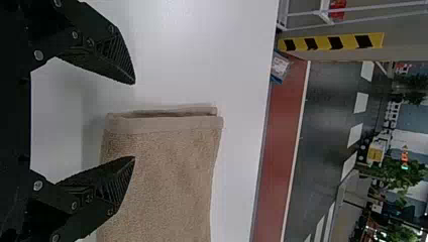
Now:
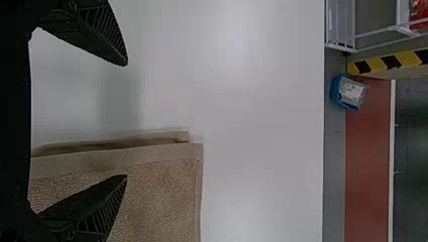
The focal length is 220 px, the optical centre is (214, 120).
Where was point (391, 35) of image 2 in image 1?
[314, 19]
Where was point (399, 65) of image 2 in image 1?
[316, 47]
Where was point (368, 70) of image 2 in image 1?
[294, 48]
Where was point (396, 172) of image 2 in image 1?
[300, 138]
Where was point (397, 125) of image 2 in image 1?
[306, 100]
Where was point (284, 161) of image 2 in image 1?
[239, 97]
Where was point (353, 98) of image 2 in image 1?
[279, 71]
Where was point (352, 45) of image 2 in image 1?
[284, 23]
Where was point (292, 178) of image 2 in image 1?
[243, 113]
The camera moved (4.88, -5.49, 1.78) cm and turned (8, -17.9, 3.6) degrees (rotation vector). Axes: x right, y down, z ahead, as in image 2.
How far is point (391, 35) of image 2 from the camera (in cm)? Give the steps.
Same point in image 1: (314, 19)
Lens distortion: small
Corrected for the turn = (314, 19) rotated by (-8, 17.9, -3.6) degrees = (397, 28)
Shift in y = 28 - 35 = -7 px, too small to triangulate
Depth ≈ 150.6 cm
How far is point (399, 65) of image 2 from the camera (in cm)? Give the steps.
Same point in image 1: (316, 47)
Lens distortion: small
Corrected for the turn = (316, 47) rotated by (-8, 17.9, -3.6) degrees = (405, 58)
Shift in y = 58 - 65 = -7 px, too small to triangulate
Depth ≈ 153.2 cm
